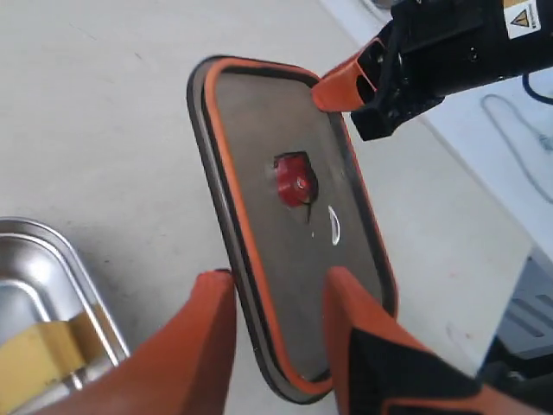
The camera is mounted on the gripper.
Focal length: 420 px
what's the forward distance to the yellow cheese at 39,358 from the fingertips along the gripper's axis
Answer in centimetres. 8.4 centimetres.
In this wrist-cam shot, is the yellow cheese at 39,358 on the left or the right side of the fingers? Left.
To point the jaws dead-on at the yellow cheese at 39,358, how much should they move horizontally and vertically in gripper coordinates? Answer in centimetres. Left: 12.8 centimetres; down: 9.5 centimetres.
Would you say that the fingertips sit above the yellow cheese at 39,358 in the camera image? Yes.
